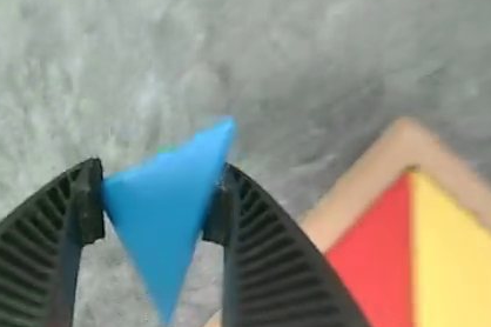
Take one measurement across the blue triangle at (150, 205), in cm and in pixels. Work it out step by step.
Actual size: about 2.4 cm
Endpoints: (102, 189), (202, 224)
Size in pixels = sqrt((202 - 102)^2 + (224 - 189)^2) = 106 px
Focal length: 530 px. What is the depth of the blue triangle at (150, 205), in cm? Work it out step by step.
Distance = focal length * actual size / size in pixels = 530 * 2.4 / 106 = 12.0 cm
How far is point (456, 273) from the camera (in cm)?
17.0
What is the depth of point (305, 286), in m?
0.090
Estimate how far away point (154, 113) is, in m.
0.180
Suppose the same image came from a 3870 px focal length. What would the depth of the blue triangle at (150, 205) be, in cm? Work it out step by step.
Distance = focal length * actual size / size in pixels = 3870 * 2.4 / 106 = 87.6 cm
